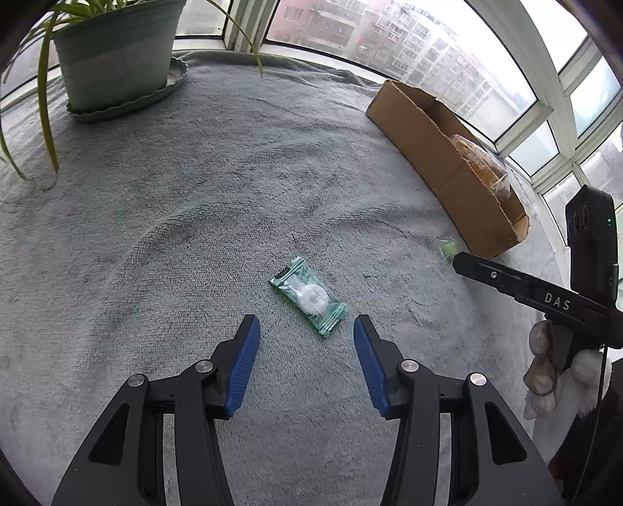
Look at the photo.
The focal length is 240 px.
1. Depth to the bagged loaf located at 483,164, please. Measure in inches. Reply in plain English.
The z-distance from the camera to the bagged loaf located at 483,164 is 8.4 in.
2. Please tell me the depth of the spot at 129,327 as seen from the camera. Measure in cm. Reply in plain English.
The estimated depth of the spot at 129,327 from the camera is 9.6 cm.
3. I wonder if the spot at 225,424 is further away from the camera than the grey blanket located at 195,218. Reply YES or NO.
NO.
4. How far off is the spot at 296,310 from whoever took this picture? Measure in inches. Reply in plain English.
The spot at 296,310 appears at a camera distance of 5.3 in.
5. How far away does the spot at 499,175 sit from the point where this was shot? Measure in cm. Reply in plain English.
In camera coordinates, the spot at 499,175 has a depth of 21.3 cm.
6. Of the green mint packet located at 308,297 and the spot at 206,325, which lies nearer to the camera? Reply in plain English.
Between the green mint packet located at 308,297 and the spot at 206,325, the one closer to the camera is the spot at 206,325.
